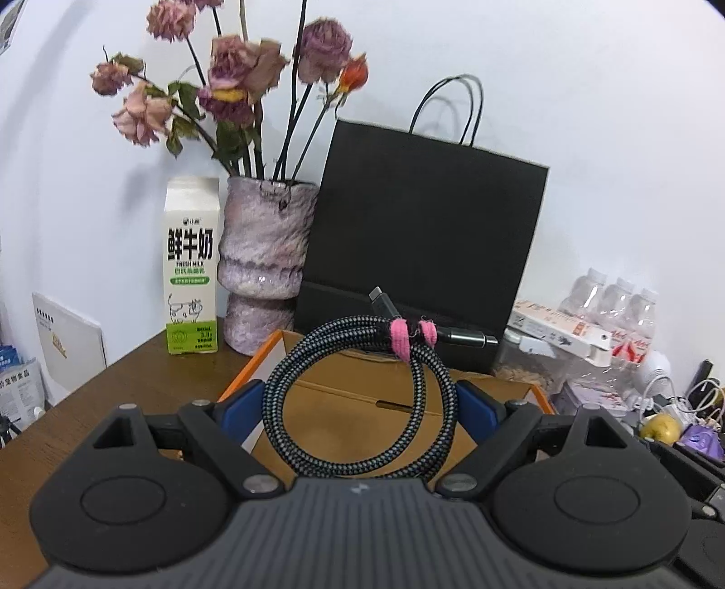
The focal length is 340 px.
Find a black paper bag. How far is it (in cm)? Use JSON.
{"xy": [421, 236], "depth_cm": 37.3}
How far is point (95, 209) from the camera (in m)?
0.572
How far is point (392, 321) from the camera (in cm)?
16.1
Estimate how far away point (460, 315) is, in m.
0.387
